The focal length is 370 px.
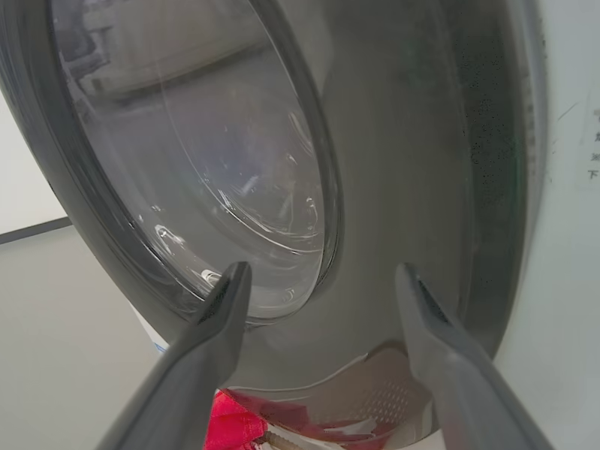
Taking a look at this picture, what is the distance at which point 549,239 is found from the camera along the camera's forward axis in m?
0.151

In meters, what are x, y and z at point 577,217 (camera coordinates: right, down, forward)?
(0.110, -0.003, 0.140)

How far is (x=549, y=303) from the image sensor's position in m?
0.164

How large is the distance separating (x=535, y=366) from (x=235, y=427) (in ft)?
1.038

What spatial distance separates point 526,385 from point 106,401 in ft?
2.676

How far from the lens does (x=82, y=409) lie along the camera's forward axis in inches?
28.93

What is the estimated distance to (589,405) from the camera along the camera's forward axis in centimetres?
17.5

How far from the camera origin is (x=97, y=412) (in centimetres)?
72.8

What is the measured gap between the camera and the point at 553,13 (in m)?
0.117

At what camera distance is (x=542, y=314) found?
16.9cm

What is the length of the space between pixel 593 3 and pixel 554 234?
0.084 m

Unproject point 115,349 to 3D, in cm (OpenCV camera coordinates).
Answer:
(-44.2, 29.9, 87.0)

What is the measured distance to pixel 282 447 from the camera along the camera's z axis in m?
0.408

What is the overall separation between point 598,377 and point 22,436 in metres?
0.925

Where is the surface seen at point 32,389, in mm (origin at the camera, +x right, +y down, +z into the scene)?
(-585, 360, 785)

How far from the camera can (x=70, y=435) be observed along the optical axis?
2.233ft

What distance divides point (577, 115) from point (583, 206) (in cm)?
3.6

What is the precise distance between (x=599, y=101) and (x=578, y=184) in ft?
0.100
